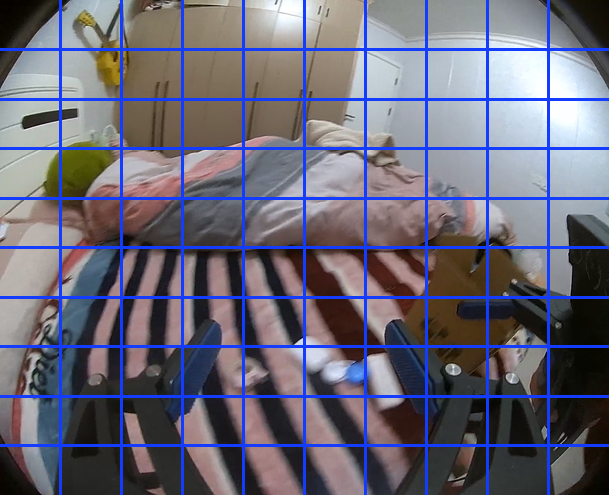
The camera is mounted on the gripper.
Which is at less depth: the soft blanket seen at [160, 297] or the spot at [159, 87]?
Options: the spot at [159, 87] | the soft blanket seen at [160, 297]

the soft blanket seen at [160, 297]

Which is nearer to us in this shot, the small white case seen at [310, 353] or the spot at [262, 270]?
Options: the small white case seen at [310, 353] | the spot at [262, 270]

the small white case seen at [310, 353]

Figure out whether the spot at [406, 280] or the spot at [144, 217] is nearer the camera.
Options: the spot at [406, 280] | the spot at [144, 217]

the spot at [144, 217]

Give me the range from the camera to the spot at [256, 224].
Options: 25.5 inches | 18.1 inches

18.1 inches

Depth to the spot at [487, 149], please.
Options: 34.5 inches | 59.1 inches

59.1 inches

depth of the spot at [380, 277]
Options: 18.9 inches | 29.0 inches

18.9 inches

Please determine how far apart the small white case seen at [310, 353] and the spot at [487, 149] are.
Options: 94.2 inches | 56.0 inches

94.2 inches

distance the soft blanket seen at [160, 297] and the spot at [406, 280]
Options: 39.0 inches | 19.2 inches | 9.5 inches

19.2 inches

